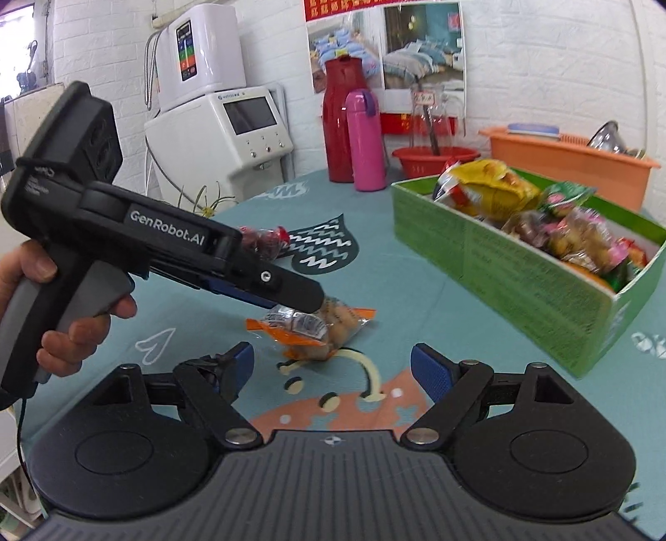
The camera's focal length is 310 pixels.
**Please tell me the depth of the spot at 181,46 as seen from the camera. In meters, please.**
0.621 m

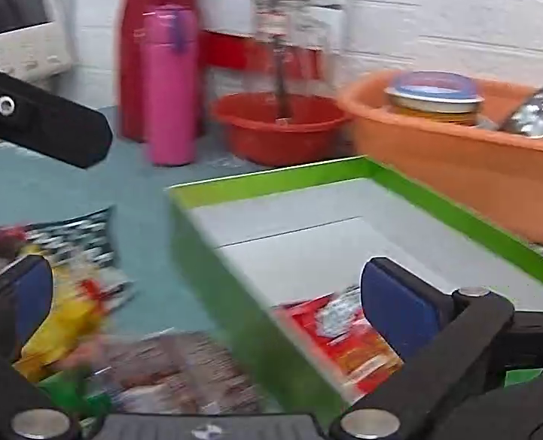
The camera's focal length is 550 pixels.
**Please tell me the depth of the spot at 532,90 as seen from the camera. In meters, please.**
0.684 m

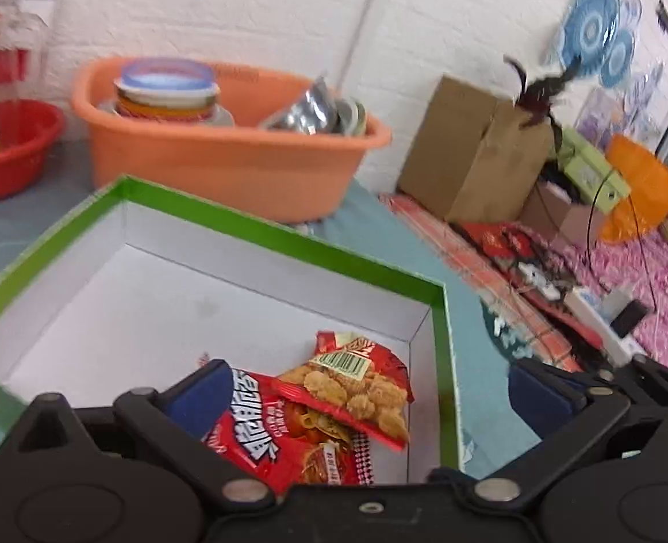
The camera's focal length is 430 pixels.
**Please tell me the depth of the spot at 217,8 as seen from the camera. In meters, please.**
0.475 m

